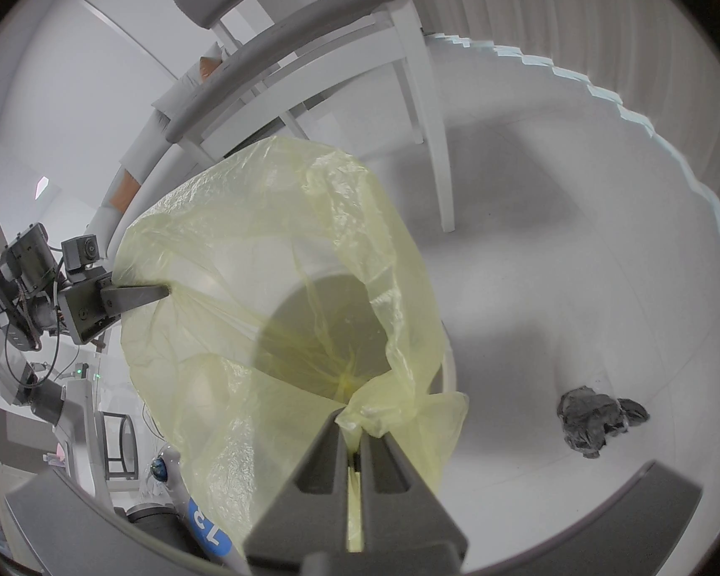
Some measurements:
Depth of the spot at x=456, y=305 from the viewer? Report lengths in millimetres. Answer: 396
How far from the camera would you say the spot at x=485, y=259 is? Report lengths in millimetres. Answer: 403
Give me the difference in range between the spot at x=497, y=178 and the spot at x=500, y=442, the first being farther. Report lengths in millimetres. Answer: 184
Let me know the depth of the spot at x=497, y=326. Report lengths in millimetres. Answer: 350
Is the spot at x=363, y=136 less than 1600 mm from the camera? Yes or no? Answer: yes
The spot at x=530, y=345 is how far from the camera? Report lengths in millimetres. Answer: 314
